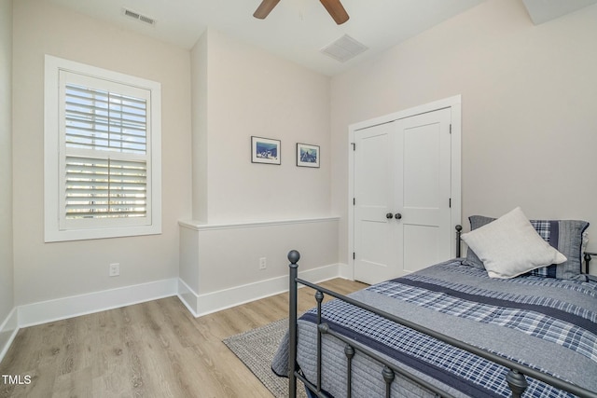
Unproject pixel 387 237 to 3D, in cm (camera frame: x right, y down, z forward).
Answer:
(108, 46, 324)

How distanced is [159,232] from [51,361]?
1.38 metres

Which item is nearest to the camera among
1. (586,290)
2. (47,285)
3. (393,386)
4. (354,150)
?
(393,386)

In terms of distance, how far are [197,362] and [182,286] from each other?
50.8 inches

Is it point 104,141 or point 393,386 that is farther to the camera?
point 104,141

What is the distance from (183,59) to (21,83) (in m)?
1.50

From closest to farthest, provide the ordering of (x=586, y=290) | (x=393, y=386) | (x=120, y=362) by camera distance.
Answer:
(x=393, y=386) → (x=586, y=290) → (x=120, y=362)

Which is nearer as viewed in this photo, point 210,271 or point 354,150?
point 210,271

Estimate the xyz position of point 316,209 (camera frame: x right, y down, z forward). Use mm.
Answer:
(257, 145, 3777)

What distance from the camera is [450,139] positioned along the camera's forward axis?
8.79 feet

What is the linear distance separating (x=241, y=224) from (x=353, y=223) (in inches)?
61.5

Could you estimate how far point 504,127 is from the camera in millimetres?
2328

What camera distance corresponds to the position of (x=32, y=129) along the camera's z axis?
7.81 ft

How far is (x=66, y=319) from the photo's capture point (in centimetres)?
248

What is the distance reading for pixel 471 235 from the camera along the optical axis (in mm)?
2064

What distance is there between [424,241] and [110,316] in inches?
127

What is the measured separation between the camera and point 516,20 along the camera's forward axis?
2252mm

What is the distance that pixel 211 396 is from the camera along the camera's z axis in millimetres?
1562

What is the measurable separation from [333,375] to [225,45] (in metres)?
3.17

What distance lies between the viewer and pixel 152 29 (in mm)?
2828

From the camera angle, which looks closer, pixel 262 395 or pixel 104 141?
pixel 262 395

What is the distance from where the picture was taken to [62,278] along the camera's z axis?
99.3 inches

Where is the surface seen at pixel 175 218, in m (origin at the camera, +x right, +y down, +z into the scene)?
(-1.44, 0.23, 3.12)
